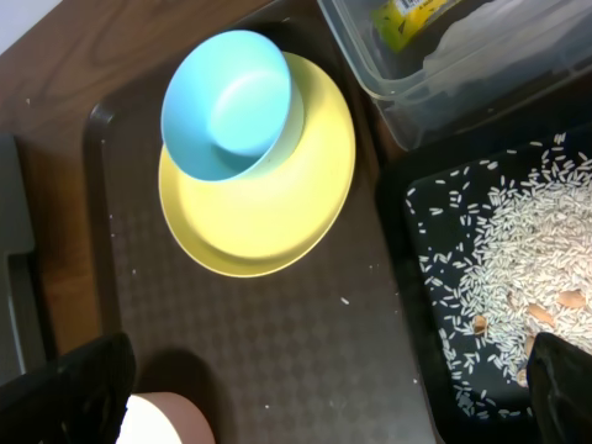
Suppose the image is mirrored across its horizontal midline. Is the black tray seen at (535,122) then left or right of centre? right
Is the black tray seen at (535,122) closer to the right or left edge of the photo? right
